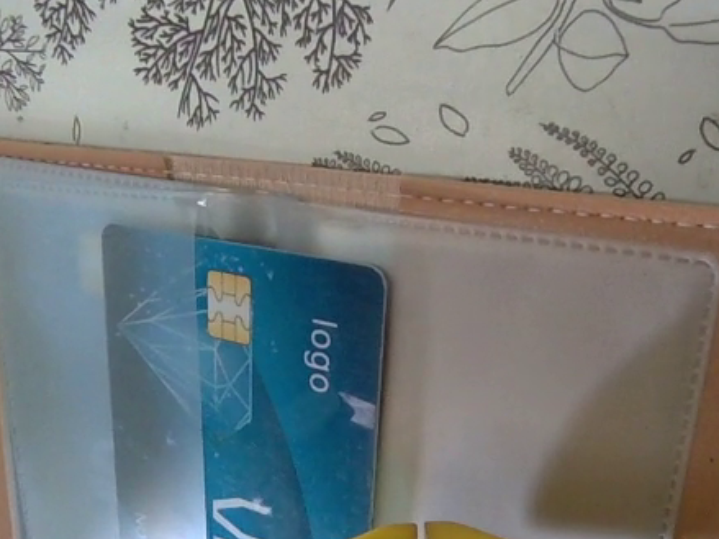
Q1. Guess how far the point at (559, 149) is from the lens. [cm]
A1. 8.7 centimetres or so.

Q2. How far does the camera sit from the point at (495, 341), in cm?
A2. Its depth is about 9.3 centimetres.

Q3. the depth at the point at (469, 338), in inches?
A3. About 3.7 inches.

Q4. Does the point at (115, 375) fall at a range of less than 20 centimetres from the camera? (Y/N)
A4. Y.

